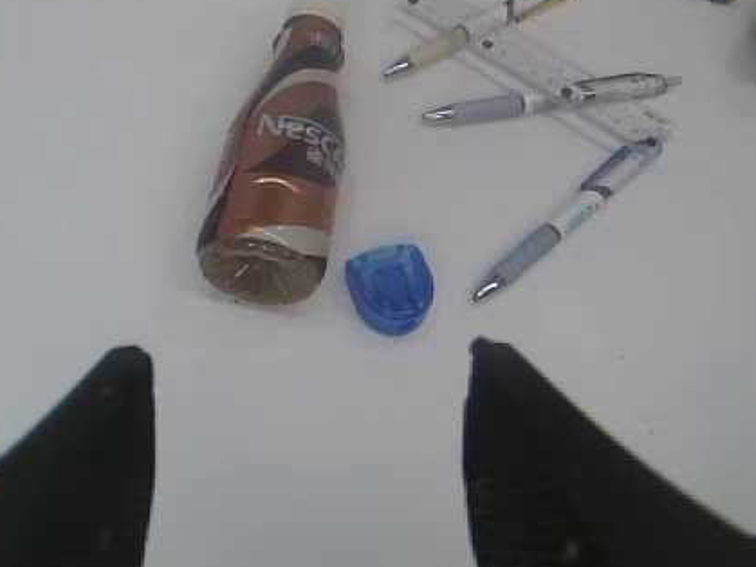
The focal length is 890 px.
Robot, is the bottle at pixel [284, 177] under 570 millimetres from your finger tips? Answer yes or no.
Yes
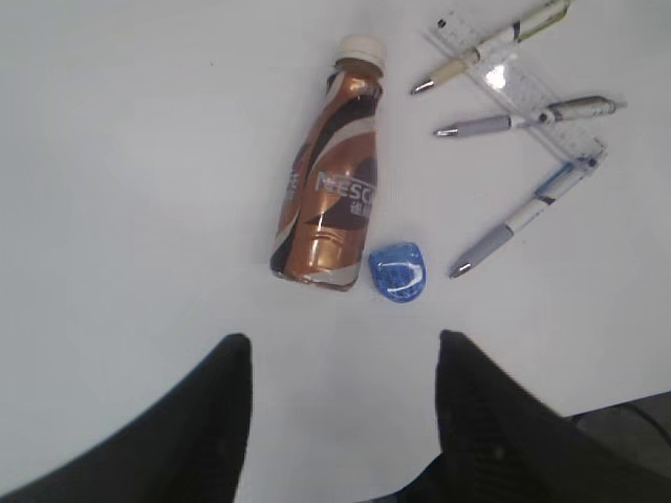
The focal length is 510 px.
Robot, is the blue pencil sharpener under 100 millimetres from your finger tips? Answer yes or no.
No
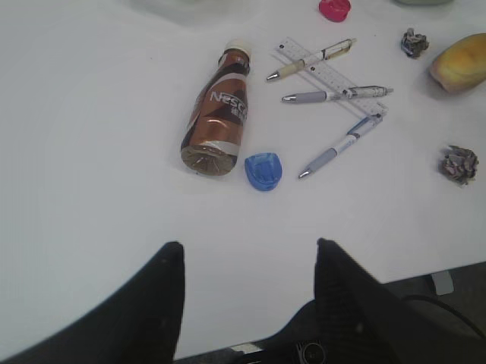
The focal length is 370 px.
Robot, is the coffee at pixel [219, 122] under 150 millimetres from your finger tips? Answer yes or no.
No
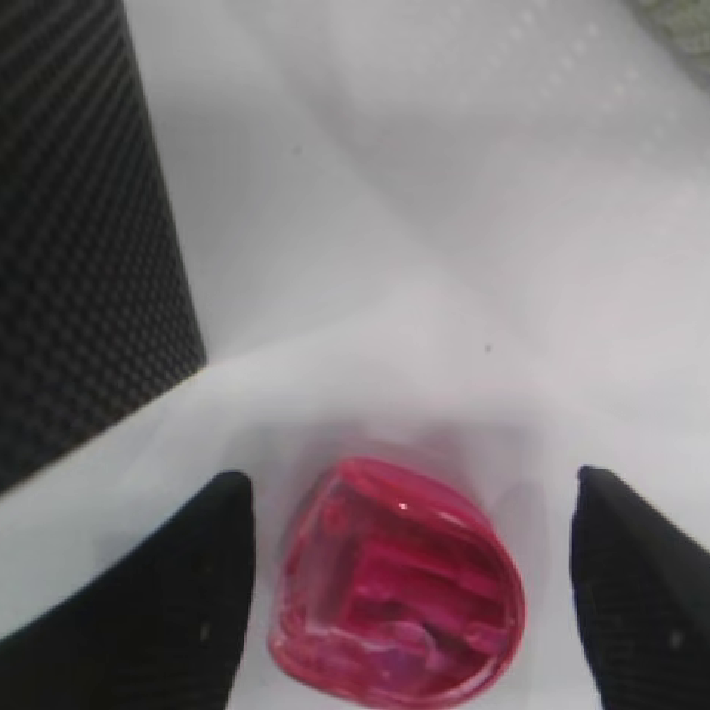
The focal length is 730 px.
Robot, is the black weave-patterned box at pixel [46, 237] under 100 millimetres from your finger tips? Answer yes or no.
Yes
